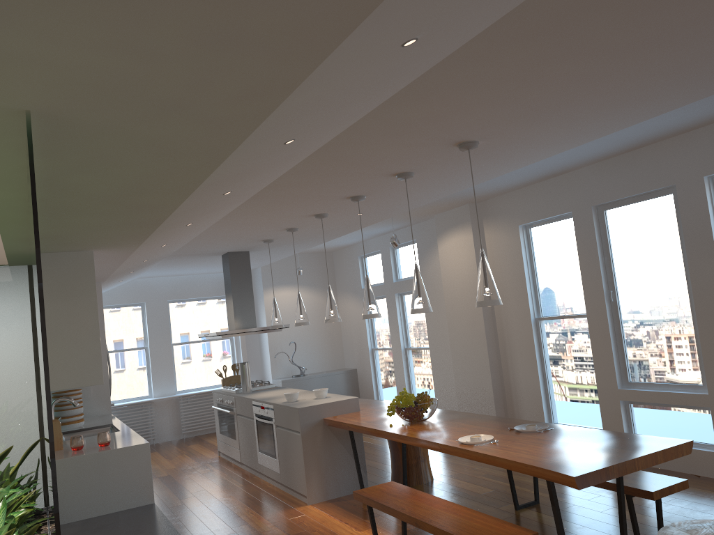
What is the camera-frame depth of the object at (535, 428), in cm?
403.9
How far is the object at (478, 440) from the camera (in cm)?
388.2
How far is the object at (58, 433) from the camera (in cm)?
477.2
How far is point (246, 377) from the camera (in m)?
7.11
